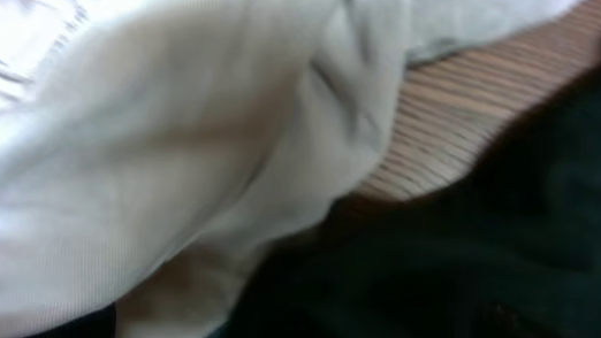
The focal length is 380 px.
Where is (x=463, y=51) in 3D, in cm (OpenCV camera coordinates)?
(7.0, -5.1, 16.2)

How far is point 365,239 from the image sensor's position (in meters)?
0.157

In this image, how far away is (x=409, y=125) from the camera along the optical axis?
163 mm

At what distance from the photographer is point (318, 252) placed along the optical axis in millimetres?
157

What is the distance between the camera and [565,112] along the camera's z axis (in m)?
0.154

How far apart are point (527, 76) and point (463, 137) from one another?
0.036 metres

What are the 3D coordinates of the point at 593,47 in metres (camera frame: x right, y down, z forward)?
(0.120, -0.050, 0.155)

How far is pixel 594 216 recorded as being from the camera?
0.494 ft

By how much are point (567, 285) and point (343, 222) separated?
92 millimetres

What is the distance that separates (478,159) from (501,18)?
6.1 cm

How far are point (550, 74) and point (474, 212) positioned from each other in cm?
6.5

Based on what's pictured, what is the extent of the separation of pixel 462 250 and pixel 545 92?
74 mm

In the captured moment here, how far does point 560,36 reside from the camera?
157 mm

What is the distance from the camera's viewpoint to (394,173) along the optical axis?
16.3 centimetres

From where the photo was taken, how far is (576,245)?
15.1 centimetres

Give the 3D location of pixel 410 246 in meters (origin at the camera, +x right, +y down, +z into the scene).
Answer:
(0.045, 0.032, 0.154)

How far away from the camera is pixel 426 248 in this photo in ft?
0.504

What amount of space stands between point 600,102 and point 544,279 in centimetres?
7.5
